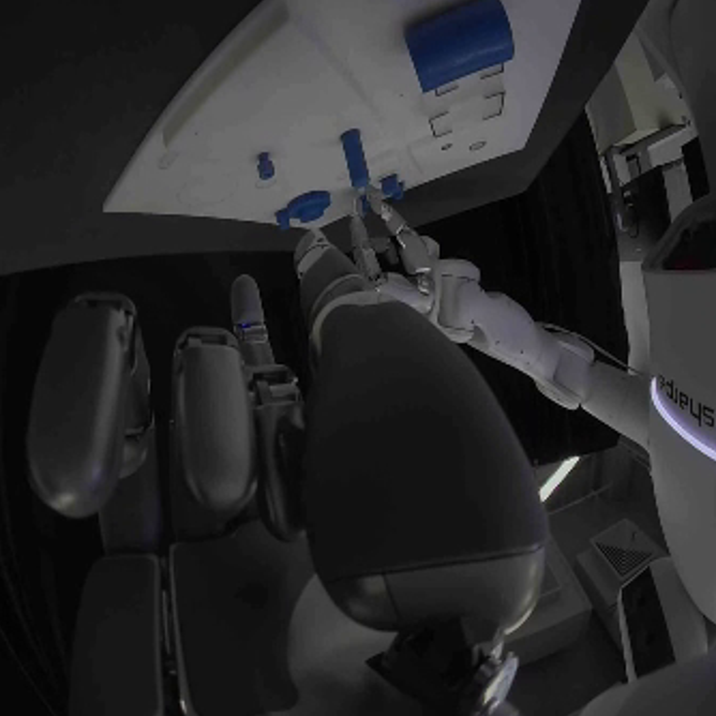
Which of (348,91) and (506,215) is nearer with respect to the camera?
(348,91)

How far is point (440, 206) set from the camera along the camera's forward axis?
0.641 m

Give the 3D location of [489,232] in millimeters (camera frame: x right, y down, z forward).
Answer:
(644, -469, 1264)

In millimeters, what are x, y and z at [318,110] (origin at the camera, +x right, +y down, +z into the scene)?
(-23, -136, 167)

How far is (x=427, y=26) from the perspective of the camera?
120mm

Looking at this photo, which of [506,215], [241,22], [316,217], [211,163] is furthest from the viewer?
[506,215]

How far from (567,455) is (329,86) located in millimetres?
1686

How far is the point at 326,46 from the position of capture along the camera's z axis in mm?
126

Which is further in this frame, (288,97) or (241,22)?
(288,97)

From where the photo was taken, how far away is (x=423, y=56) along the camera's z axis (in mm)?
128

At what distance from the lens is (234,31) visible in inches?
3.94

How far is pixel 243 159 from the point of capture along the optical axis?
19.0 centimetres

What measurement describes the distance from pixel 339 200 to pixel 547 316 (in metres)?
1.293

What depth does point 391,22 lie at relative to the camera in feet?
0.400

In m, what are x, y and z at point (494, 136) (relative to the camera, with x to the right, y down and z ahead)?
(0.173, -0.211, 0.292)

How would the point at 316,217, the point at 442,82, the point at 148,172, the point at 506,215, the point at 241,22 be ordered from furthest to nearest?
the point at 506,215
the point at 316,217
the point at 148,172
the point at 442,82
the point at 241,22

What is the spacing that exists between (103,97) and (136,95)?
0.065 ft

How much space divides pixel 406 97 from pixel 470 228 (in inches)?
48.20

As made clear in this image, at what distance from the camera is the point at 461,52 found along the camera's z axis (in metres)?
0.121

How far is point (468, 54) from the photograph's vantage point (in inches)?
4.79

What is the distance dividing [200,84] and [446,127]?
0.201 m

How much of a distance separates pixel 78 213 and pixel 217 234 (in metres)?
0.221
